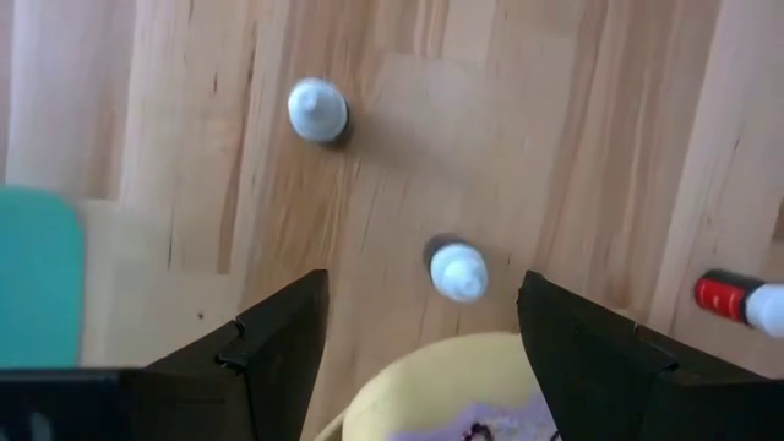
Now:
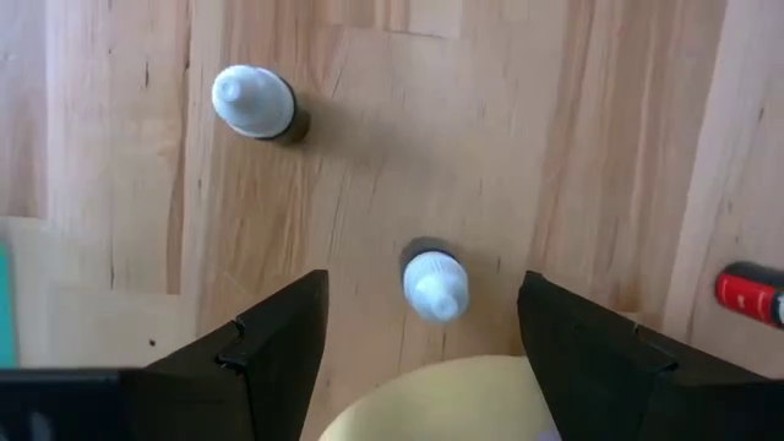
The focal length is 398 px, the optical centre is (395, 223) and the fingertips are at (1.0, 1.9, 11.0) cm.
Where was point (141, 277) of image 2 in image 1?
[195, 258]
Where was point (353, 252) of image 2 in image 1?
[384, 243]
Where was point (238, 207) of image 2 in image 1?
[285, 199]
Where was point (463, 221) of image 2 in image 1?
[480, 221]
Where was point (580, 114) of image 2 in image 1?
[583, 138]
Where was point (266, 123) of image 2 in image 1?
[326, 129]
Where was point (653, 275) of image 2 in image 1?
[642, 276]
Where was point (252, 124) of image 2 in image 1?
[316, 129]
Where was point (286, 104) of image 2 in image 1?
[342, 114]
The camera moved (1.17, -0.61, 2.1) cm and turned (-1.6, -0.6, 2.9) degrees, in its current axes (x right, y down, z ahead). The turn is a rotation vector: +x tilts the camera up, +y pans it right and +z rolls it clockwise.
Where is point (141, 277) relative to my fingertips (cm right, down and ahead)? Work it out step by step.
Match in image 1: (195, 258)
Lens distortion: small
Without the rotation = (195, 258) rotated by (1.6, 0.6, -2.9) degrees = (202, 257)
Parallax in x = 202 - 141 = 61 px
Pixels from centre = 202 - 395 = -193 px
Depth = (focal length * move right - pixels from centre * move ahead) / parallax = (398 * 1.17 - (-193) * 2.1) / 61 = (465.66 - (-405.3)) / 61 = 870.96 / 61 = 14.3 cm
Right of the camera = (x - centre x) * depth / focal length = (141 - 395) * 14.3 / 398 = -9.1 cm
Down from the camera = (y - centre y) * depth / focal length = (277 - 223) * 14.3 / 398 = 1.9 cm
From the fingertips = (right, down, depth) - fingertips = (-9.1, 1.9, 14.3) - (1.0, 1.9, 11.0) = (-10.1, 0.0, 3.3) cm
Would closing now pinch that exact spot? no
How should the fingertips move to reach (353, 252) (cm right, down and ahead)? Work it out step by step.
Match in image 1: (384, 243)
Lens distortion: small
Without the rotation = (384, 243) rotated by (1.6, 0.6, -2.9) degrees = (389, 232)
Parallax in x = 389 - 353 = 36 px
Pixels from centre = 389 - 395 = -6 px
Depth = (focal length * move right - pixels from centre * move ahead) / parallax = (398 * 1.17 - (-6) * 2.1) / 36 = (465.66 - (-12.6)) / 36 = 478.26 / 36 = 13.3 cm
Right of the camera = (x - centre x) * depth / focal length = (353 - 395) * 13.3 / 398 = -1.4 cm
Down from the camera = (y - centre y) * depth / focal length = (252 - 223) * 13.3 / 398 = 1.0 cm
From the fingertips = (right, down, depth) - fingertips = (-1.4, 1.0, 13.3) - (1.0, 1.9, 11.0) = (-2.4, -0.9, 2.3) cm
Would closing now pinch that exact spot? no
